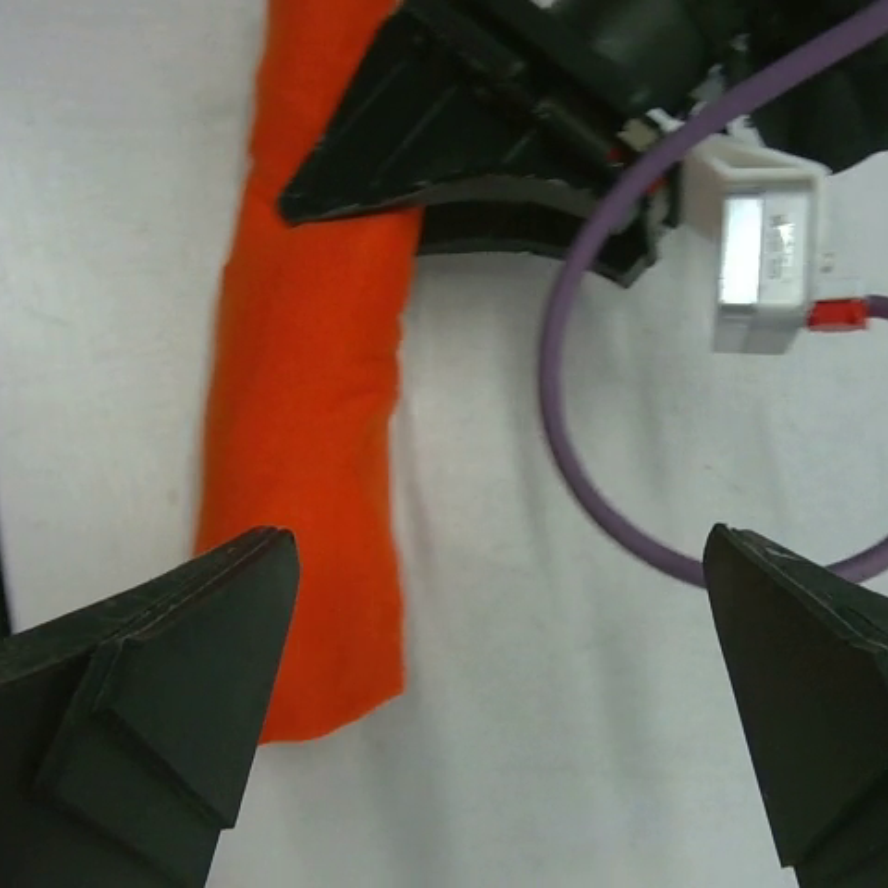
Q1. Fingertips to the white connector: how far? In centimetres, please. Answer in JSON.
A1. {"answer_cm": 11.1}

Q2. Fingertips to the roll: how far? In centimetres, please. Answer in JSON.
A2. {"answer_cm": 11.1}

